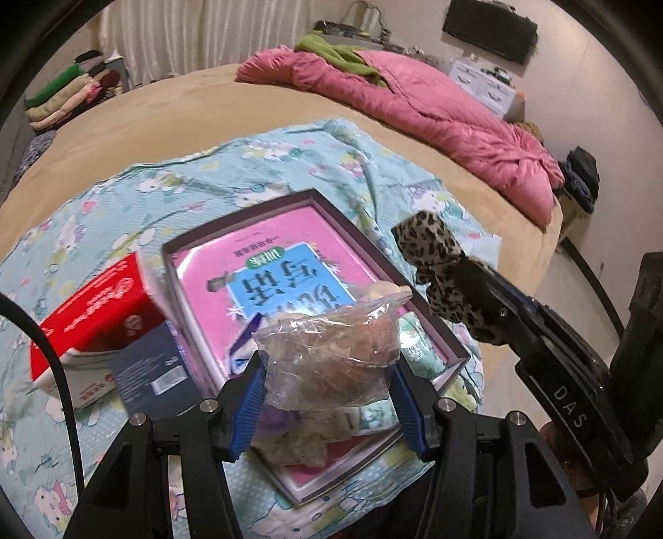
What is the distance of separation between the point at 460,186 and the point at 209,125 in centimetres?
62.2

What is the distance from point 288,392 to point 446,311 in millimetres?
112

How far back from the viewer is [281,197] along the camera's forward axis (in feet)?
1.060

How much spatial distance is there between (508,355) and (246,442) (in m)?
0.370

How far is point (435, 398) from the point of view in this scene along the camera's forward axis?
79 mm

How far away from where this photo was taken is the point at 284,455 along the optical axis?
16.3 cm

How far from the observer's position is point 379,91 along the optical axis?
604mm

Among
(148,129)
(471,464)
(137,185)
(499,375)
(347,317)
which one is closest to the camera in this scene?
(471,464)

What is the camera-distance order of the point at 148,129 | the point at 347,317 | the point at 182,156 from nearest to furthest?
1. the point at 347,317
2. the point at 182,156
3. the point at 148,129

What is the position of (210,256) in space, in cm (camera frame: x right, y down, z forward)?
(-14.2, -4.0, 28.0)

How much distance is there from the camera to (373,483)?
181 mm

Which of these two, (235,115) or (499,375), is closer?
(499,375)

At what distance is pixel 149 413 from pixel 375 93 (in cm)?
87.3

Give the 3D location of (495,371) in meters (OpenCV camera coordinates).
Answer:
(0.225, 0.110, 0.278)

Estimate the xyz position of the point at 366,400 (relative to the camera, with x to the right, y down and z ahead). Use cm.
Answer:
(1.6, 4.8, 10.4)

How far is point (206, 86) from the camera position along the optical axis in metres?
0.719

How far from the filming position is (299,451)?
15.0cm

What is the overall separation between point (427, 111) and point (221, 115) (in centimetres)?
57.7

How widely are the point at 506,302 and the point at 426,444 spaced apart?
0.274 feet

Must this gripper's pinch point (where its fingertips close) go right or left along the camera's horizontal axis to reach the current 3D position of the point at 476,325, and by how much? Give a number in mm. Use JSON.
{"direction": "right", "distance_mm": 85}

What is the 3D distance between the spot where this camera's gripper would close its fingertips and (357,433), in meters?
0.080

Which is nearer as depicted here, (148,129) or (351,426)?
(351,426)

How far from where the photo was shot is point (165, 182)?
14.01 inches

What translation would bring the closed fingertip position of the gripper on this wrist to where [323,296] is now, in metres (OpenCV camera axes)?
(-0.006, -0.027, 0.151)

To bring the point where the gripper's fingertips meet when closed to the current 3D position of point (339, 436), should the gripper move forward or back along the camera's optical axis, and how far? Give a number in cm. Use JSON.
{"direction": "forward", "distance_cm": 3.2}

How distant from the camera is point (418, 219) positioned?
14.3 cm

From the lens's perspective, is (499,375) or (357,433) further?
(499,375)
